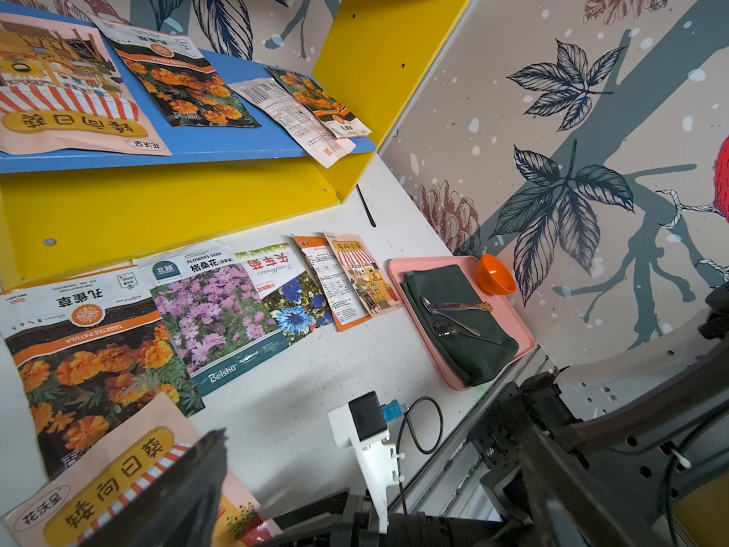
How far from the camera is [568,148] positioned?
67.4cm

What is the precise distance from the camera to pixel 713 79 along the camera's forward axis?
513 millimetres

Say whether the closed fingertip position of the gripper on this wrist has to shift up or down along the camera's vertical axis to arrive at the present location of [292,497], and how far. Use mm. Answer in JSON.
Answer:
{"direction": "down", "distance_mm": 161}

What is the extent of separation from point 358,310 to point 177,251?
266mm

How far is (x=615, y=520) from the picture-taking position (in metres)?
0.061

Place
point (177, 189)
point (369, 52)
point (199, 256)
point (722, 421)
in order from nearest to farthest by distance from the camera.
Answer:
point (722, 421) < point (199, 256) < point (177, 189) < point (369, 52)

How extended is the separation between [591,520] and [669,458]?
22.4cm

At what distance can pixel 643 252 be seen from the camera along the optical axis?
0.617 meters

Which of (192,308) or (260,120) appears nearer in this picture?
(192,308)

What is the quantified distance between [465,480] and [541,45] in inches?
32.97

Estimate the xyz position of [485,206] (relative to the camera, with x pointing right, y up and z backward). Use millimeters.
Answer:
(330, 170, -821)

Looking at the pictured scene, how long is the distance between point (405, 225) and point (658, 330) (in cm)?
57.5

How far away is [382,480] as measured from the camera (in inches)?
9.83

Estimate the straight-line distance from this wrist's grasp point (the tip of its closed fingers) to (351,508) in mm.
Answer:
201

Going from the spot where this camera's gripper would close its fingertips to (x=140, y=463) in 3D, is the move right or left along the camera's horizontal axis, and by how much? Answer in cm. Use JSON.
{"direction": "left", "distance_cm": 19.1}

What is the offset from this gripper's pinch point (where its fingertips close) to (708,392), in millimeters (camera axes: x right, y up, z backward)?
(241, -31, -116)

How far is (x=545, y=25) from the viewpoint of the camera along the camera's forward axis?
66.3 cm

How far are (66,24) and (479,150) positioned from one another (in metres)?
0.787

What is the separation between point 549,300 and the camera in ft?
2.473

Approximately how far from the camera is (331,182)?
0.672 meters

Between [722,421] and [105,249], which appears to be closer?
[722,421]

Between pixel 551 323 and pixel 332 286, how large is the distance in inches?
23.09

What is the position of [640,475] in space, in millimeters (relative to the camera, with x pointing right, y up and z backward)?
(192, -131, -209)

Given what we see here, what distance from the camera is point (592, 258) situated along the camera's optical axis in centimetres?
67.7

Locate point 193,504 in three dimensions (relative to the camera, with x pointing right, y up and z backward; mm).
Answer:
(-44, -55, -81)

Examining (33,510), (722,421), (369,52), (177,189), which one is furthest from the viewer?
(369,52)

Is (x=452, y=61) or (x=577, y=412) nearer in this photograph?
(x=577, y=412)
